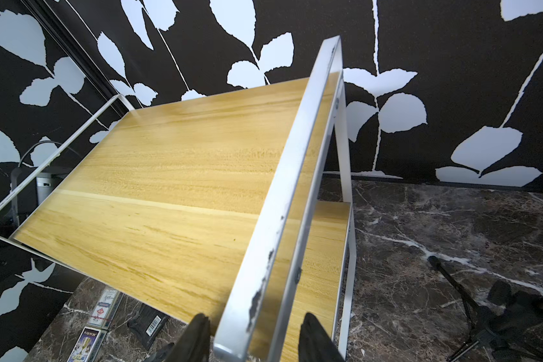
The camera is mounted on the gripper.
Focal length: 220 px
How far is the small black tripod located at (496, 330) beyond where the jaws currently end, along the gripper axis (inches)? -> 3.7 in
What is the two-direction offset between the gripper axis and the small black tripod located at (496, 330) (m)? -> 0.271 m to the right, then 0.143 m down
